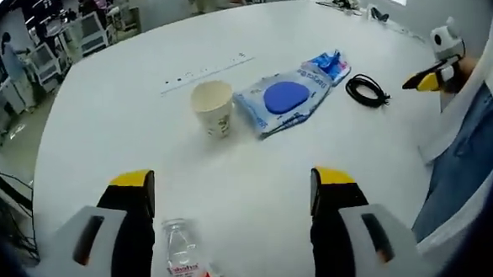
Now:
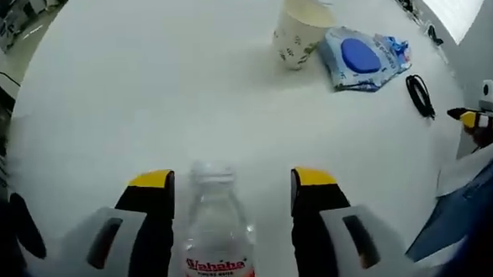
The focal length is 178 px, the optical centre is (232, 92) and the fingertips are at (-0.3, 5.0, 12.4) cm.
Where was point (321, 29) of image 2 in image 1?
[225, 105]
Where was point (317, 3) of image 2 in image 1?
[220, 83]
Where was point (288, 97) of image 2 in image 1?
[222, 159]
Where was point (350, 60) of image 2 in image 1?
[271, 107]
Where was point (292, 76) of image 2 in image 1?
[224, 141]
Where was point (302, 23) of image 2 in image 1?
[206, 111]
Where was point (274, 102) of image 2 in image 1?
[212, 166]
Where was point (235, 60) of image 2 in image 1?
[177, 146]
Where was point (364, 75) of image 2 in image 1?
[290, 112]
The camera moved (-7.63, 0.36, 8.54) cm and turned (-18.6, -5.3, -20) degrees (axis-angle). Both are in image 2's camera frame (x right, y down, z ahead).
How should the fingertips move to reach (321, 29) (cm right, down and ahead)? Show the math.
Match in image 1: (225, 105)
Lens distortion: too large to triangulate
Depth ≈ 15.5 cm
Right of the camera ≈ 9.0 cm
Down from the camera ≈ -6.3 cm
From the fingertips = (right, down, depth) - fingertips = (9.0, -6.3, 15.5) - (-0.3, 5.0, 12.4) = (9.3, -11.3, 3.1) cm
Between the fingers? no
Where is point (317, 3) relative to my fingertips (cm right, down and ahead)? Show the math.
Match in image 1: (220, 83)
Lens distortion: too large to triangulate
Depth ≈ 18.2 cm
Right of the camera ≈ 10.5 cm
Down from the camera ≈ -11.0 cm
From the fingertips = (right, down, depth) - fingertips = (10.5, -11.0, 18.2) - (-0.3, 5.0, 12.4) = (10.8, -16.0, 5.8) cm
Between the fingers? no
